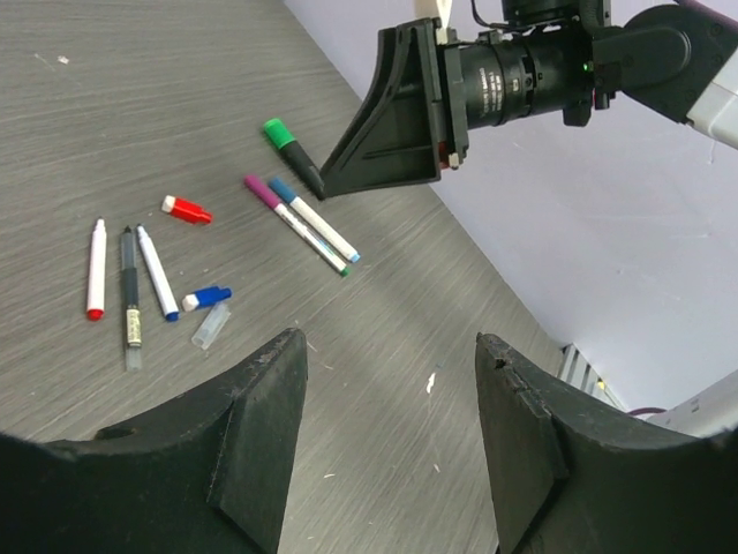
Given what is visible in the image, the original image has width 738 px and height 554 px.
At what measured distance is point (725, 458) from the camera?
0.04 m

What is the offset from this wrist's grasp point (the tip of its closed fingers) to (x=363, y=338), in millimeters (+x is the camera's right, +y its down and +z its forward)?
(-11, 43, 353)

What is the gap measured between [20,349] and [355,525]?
266 mm

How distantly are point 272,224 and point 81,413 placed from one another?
246 millimetres

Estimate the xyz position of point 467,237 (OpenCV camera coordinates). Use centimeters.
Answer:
(14.9, -6.0, 74.6)

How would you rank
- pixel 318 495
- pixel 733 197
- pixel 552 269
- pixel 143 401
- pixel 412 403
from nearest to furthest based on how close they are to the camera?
1. pixel 143 401
2. pixel 318 495
3. pixel 412 403
4. pixel 733 197
5. pixel 552 269

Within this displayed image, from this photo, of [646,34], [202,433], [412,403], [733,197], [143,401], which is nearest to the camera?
[202,433]

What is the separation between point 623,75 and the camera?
306 millimetres

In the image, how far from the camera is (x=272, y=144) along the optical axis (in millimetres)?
568

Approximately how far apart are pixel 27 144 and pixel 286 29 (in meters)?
0.44

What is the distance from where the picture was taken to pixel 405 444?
1.531 feet

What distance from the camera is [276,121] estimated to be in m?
0.56

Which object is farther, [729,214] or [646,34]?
[729,214]

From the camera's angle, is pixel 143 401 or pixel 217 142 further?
pixel 217 142

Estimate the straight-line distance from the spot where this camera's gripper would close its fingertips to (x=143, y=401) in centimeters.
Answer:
26.1

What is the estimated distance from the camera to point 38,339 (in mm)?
325

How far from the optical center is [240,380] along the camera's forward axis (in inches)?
4.04

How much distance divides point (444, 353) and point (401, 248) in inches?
5.58

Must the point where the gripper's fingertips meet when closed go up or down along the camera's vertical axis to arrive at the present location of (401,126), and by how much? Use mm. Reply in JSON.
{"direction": "up", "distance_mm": 119}

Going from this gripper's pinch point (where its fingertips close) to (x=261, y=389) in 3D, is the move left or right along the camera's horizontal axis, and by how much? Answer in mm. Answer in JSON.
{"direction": "left", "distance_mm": 27}

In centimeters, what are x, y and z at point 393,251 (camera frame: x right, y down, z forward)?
(3.1, -3.2, 60.9)

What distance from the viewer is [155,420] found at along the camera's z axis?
82 millimetres

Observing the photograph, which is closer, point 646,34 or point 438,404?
point 646,34

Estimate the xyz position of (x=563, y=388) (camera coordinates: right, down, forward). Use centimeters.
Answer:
(3.8, 2.2, 9.5)

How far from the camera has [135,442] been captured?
0.07 metres

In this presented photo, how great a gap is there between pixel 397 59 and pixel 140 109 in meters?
0.28
